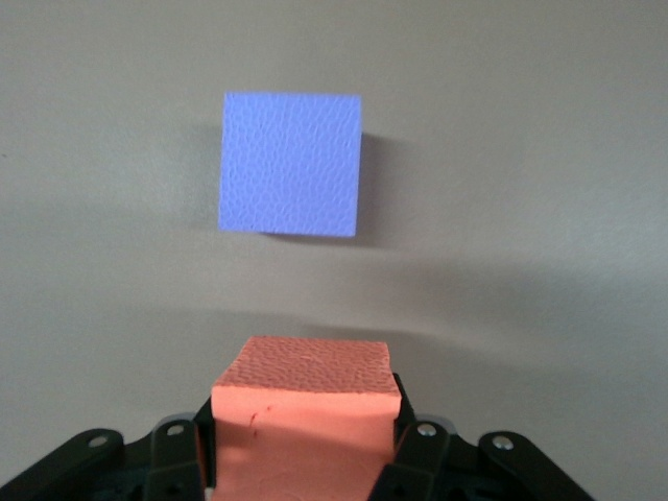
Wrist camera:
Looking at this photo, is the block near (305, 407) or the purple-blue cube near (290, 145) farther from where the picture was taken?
The purple-blue cube is farther.
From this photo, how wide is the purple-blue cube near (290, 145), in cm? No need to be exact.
It measures about 6 cm.
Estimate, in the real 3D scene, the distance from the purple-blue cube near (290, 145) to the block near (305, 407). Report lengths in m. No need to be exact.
Looks like 0.11 m.
